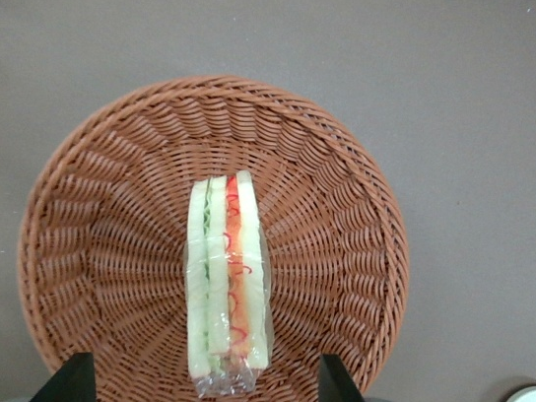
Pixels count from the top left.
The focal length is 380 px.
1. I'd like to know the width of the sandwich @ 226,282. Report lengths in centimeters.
Somewhere near 5.3 cm.
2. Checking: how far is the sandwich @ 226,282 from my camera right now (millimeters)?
227 mm or so.
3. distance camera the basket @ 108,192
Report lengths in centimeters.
Depth: 32.0 cm.
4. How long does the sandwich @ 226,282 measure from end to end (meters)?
That's around 0.137 m.
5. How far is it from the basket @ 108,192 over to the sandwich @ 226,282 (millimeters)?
It comes to 151 mm.
